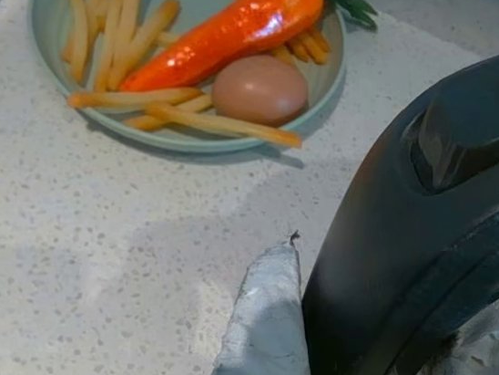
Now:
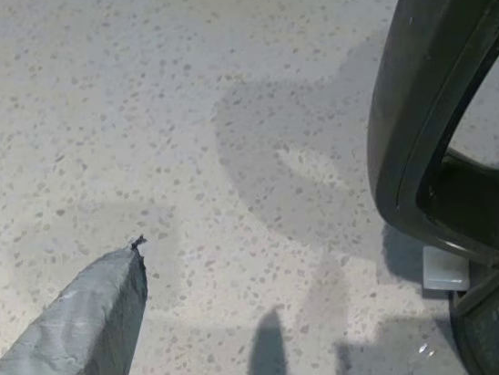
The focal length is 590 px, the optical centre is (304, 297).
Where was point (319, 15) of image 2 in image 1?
[231, 197]
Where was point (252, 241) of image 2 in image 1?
out of view
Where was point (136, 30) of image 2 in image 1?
[54, 195]
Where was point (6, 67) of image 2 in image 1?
out of view
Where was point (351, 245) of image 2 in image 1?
out of view
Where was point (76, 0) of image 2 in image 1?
out of view
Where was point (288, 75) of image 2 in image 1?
[197, 252]
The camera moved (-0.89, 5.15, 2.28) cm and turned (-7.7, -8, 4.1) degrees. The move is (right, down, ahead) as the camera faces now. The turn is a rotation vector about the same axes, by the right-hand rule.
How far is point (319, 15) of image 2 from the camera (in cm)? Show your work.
In image 1: (231, 197)
Lens distortion: small
Corrected for the turn = (231, 197) rotated by (7.7, 8, -4.1) degrees = (303, 117)
Disparity in y = 117 − 15 = 102 px
Pixels from centre = 117 − 297 = -180 px
Depth = (focal length × move down − pixels from centre × move ahead) / disparity = (590 × 5.15 − (-180) × 2.28) / 102 = (3038.5 − (-410.4)) / 102 = 3448.9 / 102 = 33.8 cm
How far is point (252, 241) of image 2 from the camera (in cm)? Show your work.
In image 1: out of view, so can't triangulate
Estimated depth ≈ 28.9 cm
